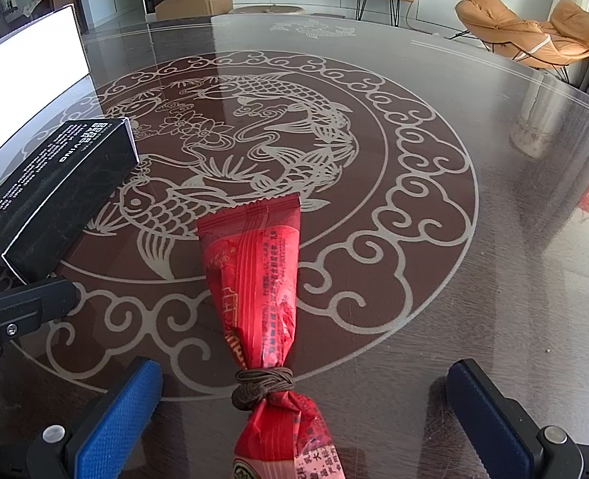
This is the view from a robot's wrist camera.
Which is nearer to us in this shot, the spot at [522, 90] or the spot at [182, 452]? Answer: spot at [182, 452]
Which is nearer to us in this shot, the spot at [34, 353] or the spot at [349, 167]? Answer: spot at [34, 353]
Tell me the distance between the camera and the spot at [29, 214]. Answer in m. Digits only. Answer: 0.131
the depth at the spot at [154, 354]? Answer in m. Digits only. Answer: 0.125
Depth to the spot at [459, 324], please. Answer in m. Digits only. Answer: 0.133
